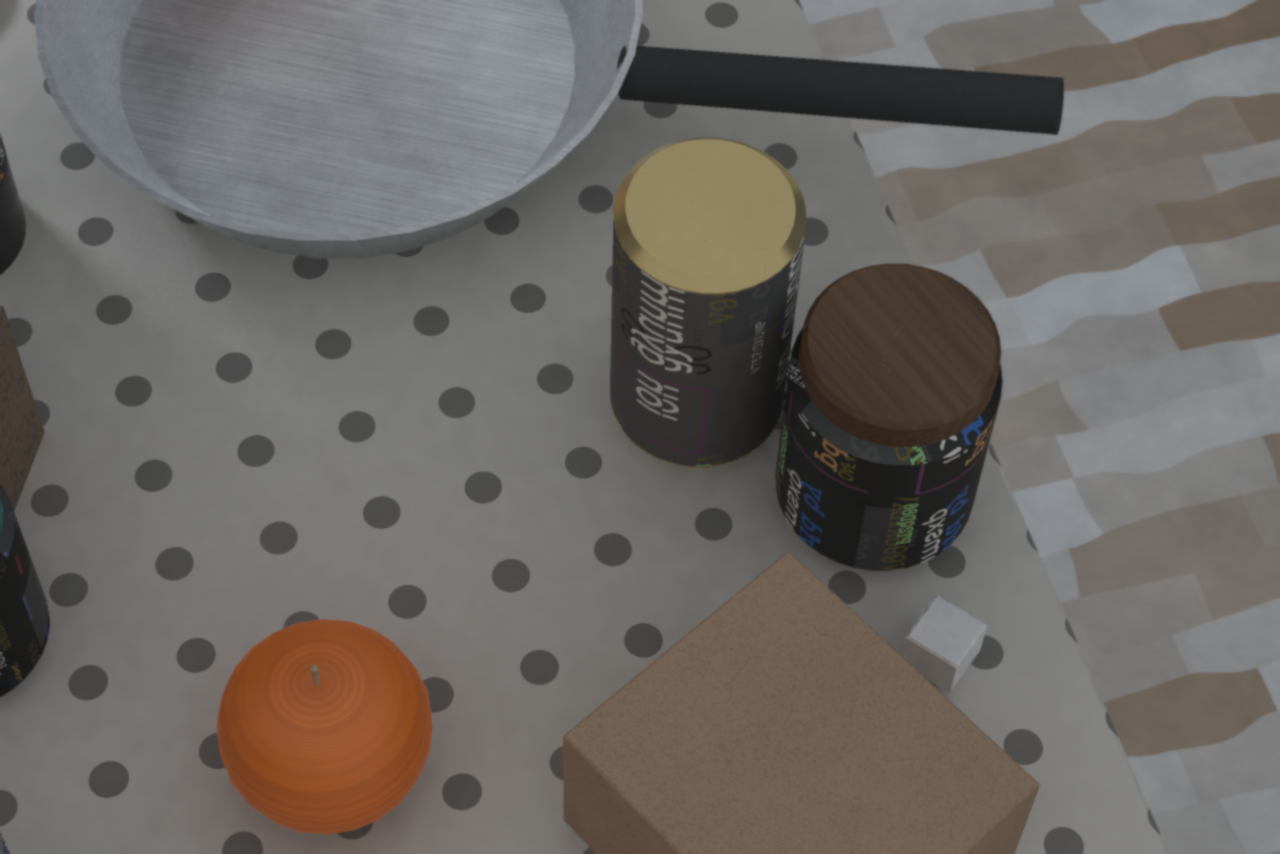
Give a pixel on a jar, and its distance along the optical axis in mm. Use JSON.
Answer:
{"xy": [888, 416], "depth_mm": 873}

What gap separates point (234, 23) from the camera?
1.082 m

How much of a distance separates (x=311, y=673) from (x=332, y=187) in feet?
0.849

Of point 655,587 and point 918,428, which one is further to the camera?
point 655,587

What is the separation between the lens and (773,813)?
2.724 feet

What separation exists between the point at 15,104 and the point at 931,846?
1.621 ft

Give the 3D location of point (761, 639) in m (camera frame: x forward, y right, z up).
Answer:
(0.863, 0.040, -0.070)

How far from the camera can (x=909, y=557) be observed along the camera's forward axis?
944 millimetres

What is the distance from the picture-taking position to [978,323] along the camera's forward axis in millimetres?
894

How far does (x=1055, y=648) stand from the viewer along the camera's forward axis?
94.2 centimetres

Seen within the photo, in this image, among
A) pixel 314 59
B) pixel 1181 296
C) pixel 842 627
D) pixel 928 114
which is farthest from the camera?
pixel 1181 296

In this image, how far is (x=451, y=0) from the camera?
1.091m

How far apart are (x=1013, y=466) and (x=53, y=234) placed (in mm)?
997

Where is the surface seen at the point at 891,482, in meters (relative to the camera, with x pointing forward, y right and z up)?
(0.896, 0.086, -0.019)

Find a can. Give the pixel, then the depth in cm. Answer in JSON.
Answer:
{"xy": [703, 299], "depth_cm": 88.0}

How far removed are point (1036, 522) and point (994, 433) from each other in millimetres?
78

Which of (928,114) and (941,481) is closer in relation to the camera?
(941,481)

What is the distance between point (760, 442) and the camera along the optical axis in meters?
0.977

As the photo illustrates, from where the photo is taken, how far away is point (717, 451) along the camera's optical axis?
965 mm
